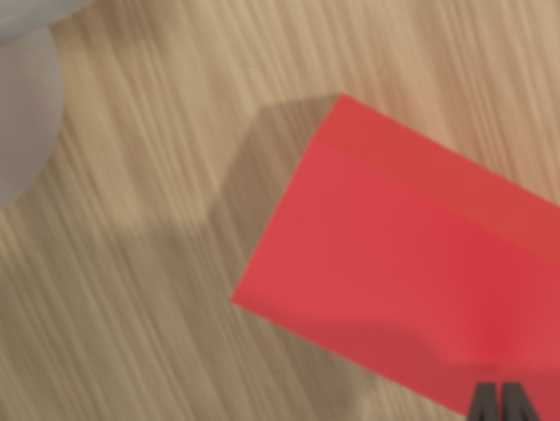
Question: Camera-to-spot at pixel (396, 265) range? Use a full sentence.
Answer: The scene depth at the spot at pixel (396, 265) is 17.3 centimetres.

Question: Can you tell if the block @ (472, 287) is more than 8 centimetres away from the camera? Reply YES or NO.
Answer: YES

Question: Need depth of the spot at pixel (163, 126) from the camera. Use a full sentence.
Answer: The spot at pixel (163, 126) appears at a camera distance of 22.2 centimetres.

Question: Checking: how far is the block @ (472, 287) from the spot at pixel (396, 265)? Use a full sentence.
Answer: Measured point to point, the block @ (472, 287) and the spot at pixel (396, 265) are 1.5 centimetres apart.

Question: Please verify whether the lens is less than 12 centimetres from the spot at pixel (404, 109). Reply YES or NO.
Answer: NO

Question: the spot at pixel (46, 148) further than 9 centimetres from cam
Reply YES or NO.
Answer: YES

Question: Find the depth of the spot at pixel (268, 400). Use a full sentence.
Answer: The scene depth at the spot at pixel (268, 400) is 24.0 centimetres.

